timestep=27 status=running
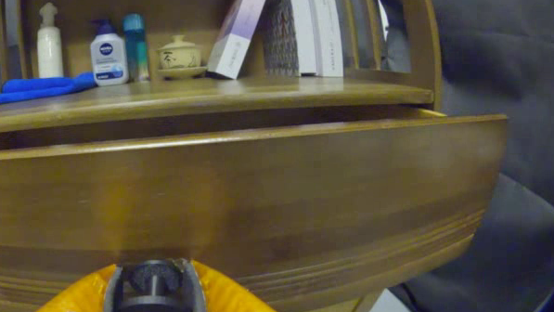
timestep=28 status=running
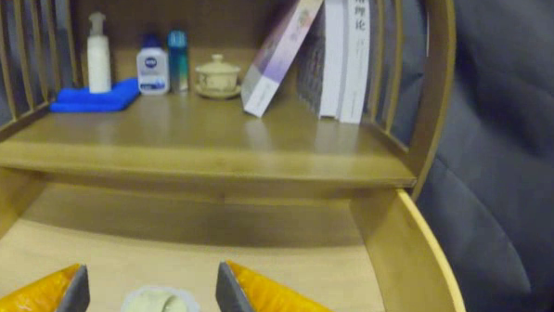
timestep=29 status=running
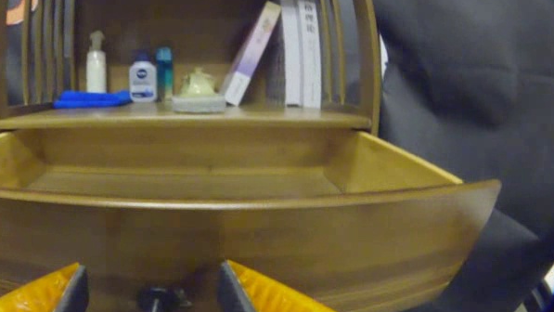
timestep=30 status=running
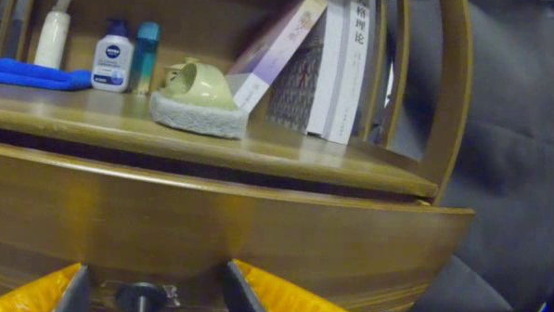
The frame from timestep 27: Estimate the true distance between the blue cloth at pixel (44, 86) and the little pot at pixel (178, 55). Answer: approximately 21.4 centimetres
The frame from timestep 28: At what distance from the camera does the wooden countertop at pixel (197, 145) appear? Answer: approximately 34.3 centimetres
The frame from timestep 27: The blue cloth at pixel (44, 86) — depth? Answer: approximately 31.3 centimetres
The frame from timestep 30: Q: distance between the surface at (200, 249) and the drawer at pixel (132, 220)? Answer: approximately 3.9 centimetres
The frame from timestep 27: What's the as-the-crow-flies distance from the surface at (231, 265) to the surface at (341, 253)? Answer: approximately 7.5 centimetres
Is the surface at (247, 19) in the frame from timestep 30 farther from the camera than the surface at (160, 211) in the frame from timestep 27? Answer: yes
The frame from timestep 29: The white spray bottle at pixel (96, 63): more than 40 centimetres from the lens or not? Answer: yes
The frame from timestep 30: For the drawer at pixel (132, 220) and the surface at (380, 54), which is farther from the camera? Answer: the surface at (380, 54)
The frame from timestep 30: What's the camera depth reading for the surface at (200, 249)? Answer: approximately 14.2 centimetres
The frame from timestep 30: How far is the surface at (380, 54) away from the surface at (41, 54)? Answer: approximately 51.1 centimetres
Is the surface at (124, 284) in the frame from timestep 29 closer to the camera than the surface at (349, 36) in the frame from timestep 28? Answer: yes
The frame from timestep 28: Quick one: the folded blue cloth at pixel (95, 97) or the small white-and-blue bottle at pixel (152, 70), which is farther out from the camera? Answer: the small white-and-blue bottle
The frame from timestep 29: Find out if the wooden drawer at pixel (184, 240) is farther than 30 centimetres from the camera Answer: no
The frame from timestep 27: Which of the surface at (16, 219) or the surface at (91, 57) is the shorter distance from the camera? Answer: the surface at (16, 219)
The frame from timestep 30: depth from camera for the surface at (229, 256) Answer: approximately 15.0 centimetres
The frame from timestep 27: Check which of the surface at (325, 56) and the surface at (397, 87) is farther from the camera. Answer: the surface at (325, 56)
